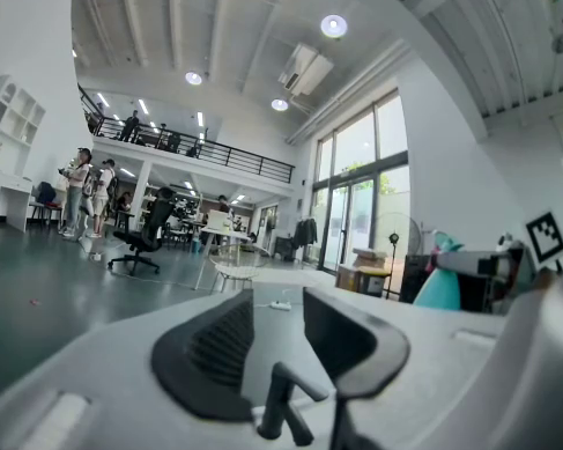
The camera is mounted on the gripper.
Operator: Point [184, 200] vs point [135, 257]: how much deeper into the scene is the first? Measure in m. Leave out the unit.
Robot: 3.28
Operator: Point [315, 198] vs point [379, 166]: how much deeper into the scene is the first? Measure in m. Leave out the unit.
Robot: 2.29
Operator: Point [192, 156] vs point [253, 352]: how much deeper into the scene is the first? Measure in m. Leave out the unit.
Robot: 4.19
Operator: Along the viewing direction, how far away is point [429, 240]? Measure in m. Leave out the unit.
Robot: 2.25
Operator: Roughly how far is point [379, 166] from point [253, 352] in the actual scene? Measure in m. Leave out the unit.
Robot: 3.97
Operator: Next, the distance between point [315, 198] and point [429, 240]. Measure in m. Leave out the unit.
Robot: 3.86
